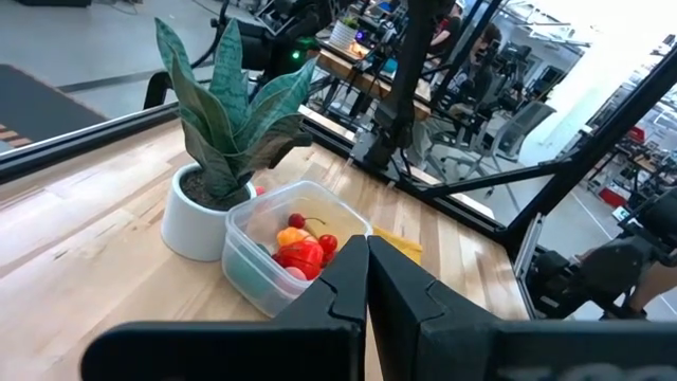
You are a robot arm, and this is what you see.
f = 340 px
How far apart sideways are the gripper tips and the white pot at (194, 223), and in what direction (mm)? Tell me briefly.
Approximately 166 mm to the left.
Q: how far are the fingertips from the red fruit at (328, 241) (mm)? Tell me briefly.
Estimated at 356 mm.
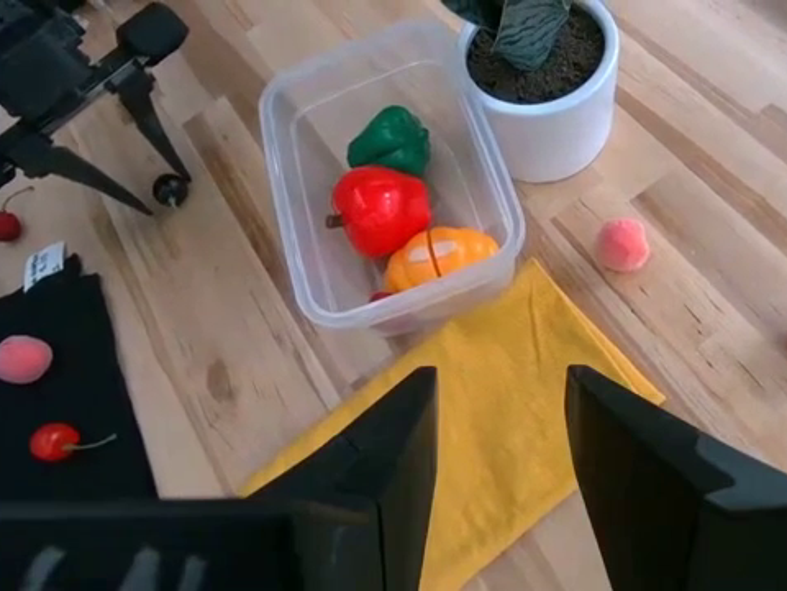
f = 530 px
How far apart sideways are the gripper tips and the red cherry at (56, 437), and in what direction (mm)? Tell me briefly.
Approximately 276 mm to the left.
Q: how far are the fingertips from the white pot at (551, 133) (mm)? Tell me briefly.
Estimated at 233 mm.
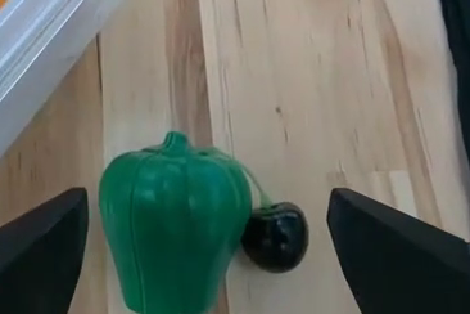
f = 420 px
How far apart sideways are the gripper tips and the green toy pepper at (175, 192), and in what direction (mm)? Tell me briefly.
Approximately 11 mm to the left.
